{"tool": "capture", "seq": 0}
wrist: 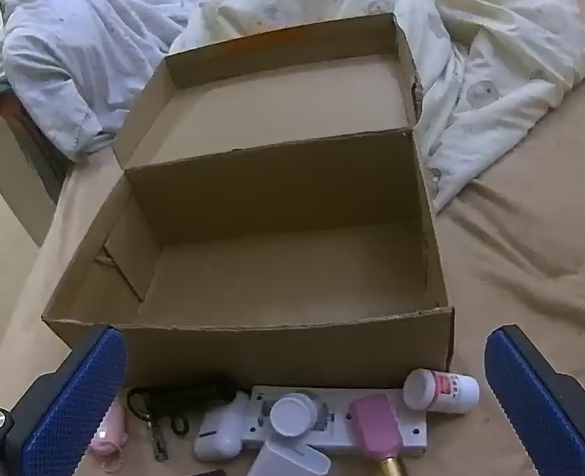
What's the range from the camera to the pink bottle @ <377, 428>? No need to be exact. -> I'd say 239 mm.
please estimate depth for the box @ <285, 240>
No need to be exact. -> The camera is 426 mm from the box @ <285, 240>.
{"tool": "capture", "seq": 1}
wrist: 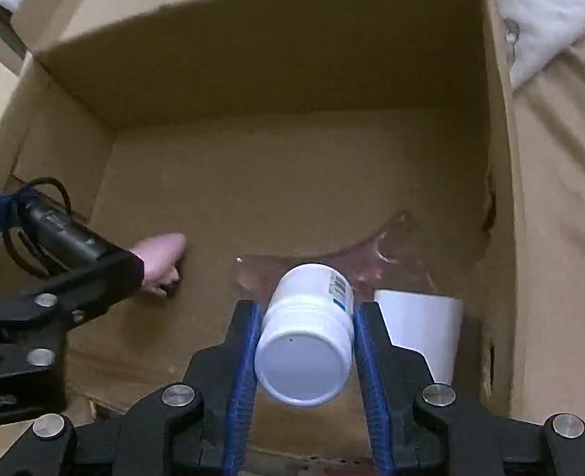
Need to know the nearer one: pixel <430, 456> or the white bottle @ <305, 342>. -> Pixel <430, 456> is nearer the lens.
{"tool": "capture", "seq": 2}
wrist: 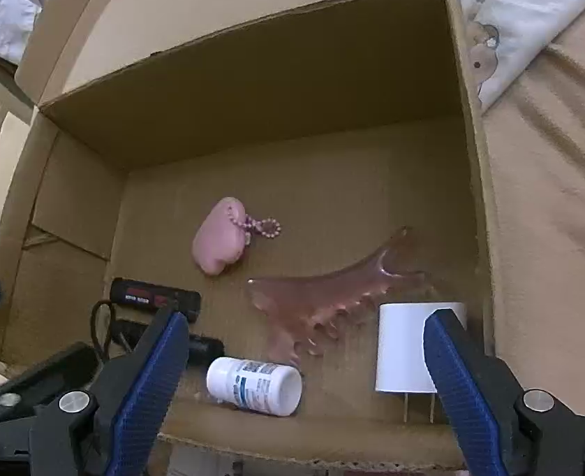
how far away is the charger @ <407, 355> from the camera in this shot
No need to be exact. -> About 184 mm.
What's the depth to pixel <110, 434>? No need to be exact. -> Depth: 70 mm.
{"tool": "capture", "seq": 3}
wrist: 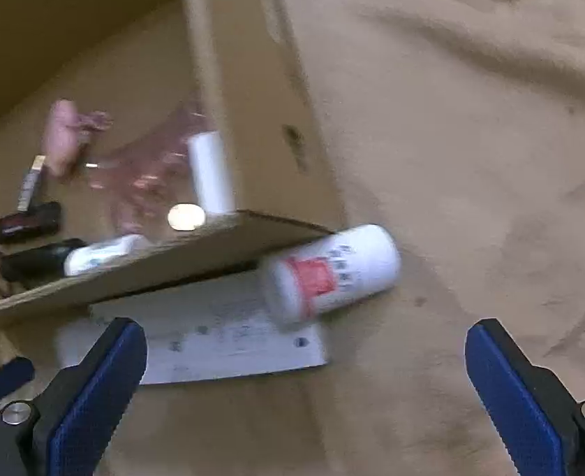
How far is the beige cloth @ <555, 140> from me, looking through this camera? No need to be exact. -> It's roughly 144 mm from the lens.
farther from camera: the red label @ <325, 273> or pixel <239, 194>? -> the red label @ <325, 273>
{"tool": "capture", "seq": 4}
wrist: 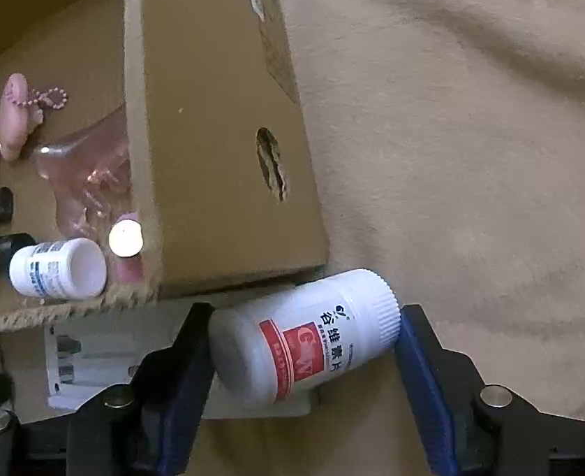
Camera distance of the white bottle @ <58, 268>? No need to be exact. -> Maybe 159 mm.
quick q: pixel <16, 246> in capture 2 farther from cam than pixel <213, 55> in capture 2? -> Yep.
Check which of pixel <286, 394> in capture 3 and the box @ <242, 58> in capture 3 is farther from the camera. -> Pixel <286, 394> in capture 3 sits farther back.
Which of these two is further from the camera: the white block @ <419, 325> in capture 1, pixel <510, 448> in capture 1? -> The white block @ <419, 325> in capture 1 is further.
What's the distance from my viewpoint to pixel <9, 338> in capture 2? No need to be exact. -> It's roughly 233 mm from the lens.
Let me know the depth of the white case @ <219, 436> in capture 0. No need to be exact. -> About 267 mm from the camera.
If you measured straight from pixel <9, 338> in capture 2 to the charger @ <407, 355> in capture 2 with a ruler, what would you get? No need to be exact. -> The distance is about 243 mm.
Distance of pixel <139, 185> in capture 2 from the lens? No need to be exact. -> Its depth is about 334 mm.
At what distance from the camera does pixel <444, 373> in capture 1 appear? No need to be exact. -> That's 169 mm.
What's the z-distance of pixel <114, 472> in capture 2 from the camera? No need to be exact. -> Approximately 64 mm.
